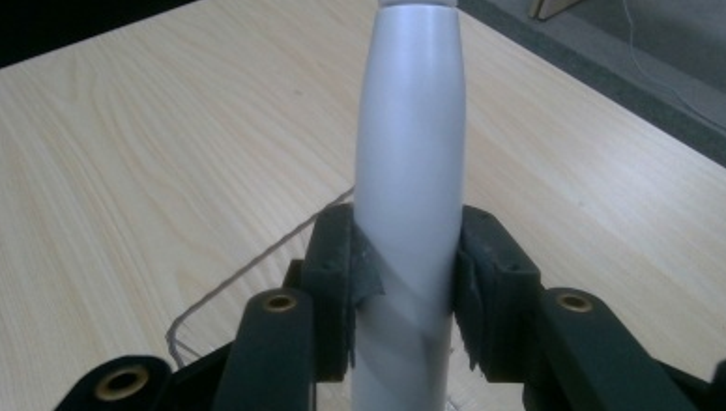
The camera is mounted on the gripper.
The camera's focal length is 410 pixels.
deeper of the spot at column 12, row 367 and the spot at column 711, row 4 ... the spot at column 711, row 4
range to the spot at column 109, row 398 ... 5.4 centimetres
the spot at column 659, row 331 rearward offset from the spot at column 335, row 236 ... 14.6 centimetres
